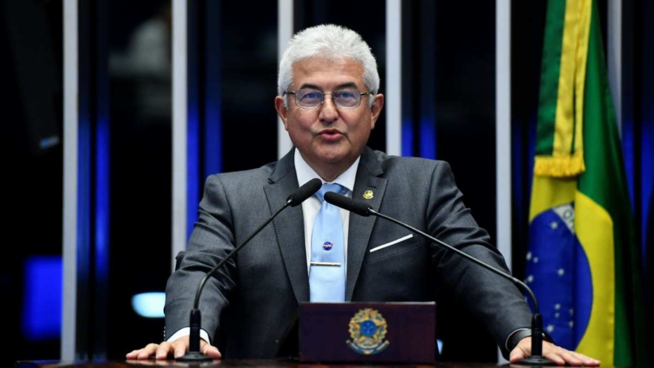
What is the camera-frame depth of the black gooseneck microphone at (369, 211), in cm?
532.0
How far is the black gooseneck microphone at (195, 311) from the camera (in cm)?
527.1
